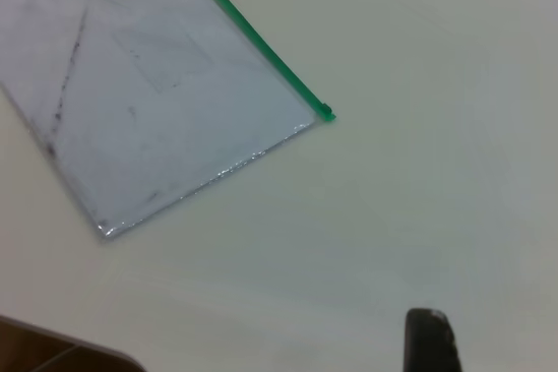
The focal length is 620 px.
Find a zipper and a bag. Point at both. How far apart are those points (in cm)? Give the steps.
Zipper: pixel (255, 41), depth ≈ 62.6 cm
Bag: pixel (164, 86), depth ≈ 58.6 cm
Difference across the image ≈ 9.8 cm
Depth difference = 62.6 - 58.6 = 4.0 cm
Total distance = sqrt(difference across the image^2 + depth difference^2) = sqrt(9.8^2 + 4.0^2) = 10.6 cm
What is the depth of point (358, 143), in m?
0.57
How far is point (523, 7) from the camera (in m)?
0.69
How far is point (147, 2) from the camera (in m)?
0.64
